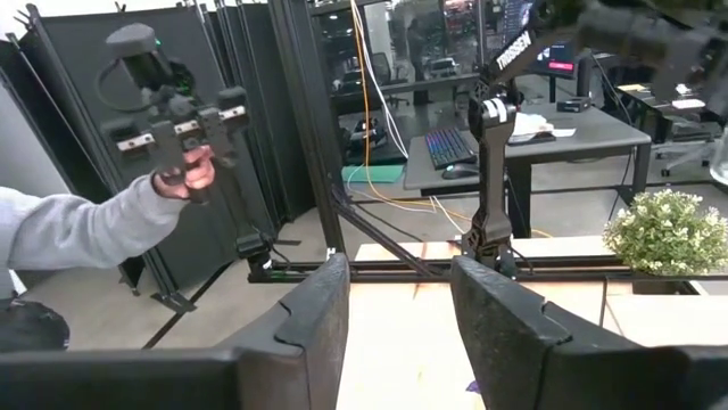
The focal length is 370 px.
How far from the camera would you say the spot at pixel column 531, row 391 is?
1) 0.06 meters 2) 0.04 meters
-> 1
Find the depth of the spot at pixel column 628, row 24.
1) 0.37 meters 2) 0.22 meters
-> 1
depth of the spot at pixel column 197, row 328
1) 3.22 meters 2) 2.24 meters
-> 2
More than 4.2 meters between the camera and the spot at pixel column 162, row 330?
1) Yes 2) No
-> 2
Could you estimate how far the spot at pixel column 92, row 173 is from the camera?
1) 1.17 meters 2) 2.41 meters
-> 2
the camera and the spot at pixel column 385, row 34 more than 1.8 meters apart?
1) Yes 2) No
-> 1
Could you estimate how far the spot at pixel column 355, row 345 is from the camera?
1) 1.26 meters 2) 0.28 meters 3) 0.46 meters 4) 0.76 meters
-> 4
